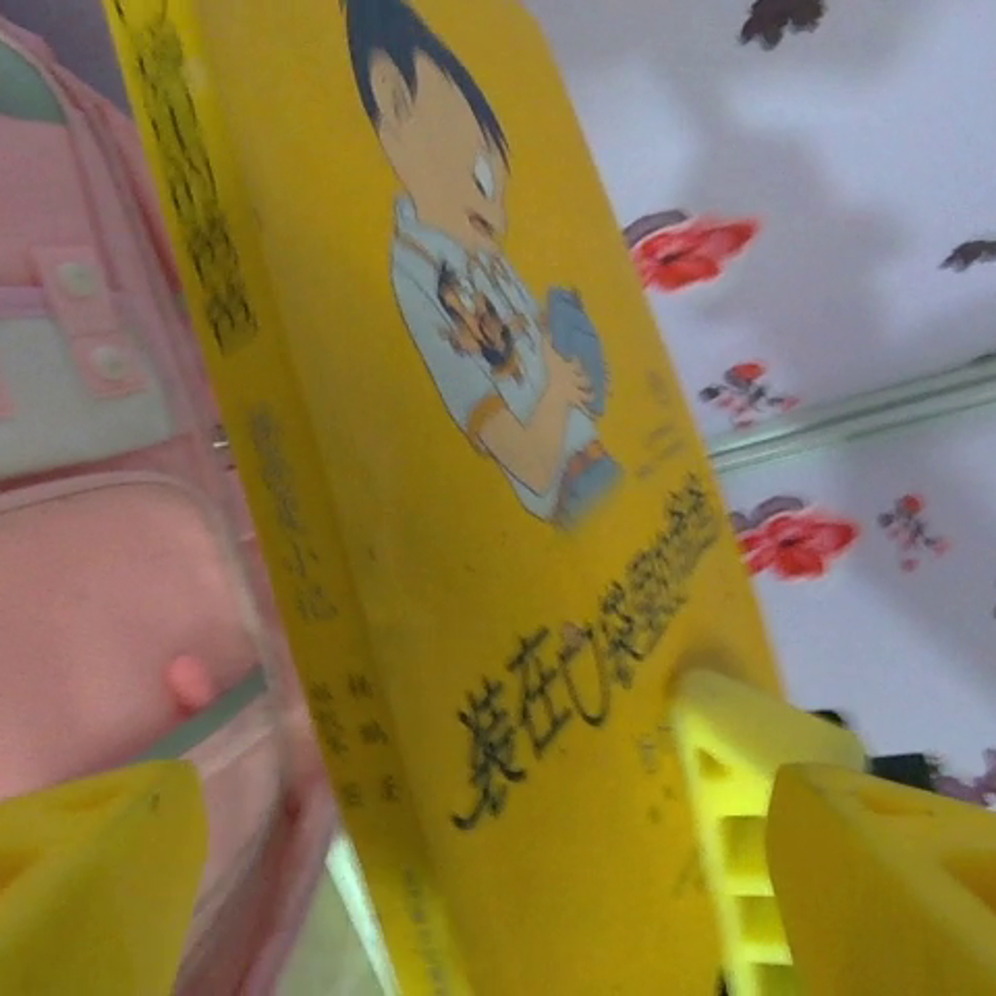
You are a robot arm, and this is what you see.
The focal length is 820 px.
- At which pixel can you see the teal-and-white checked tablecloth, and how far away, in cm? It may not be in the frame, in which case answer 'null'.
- null
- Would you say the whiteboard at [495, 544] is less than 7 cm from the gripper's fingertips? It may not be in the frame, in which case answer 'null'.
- null
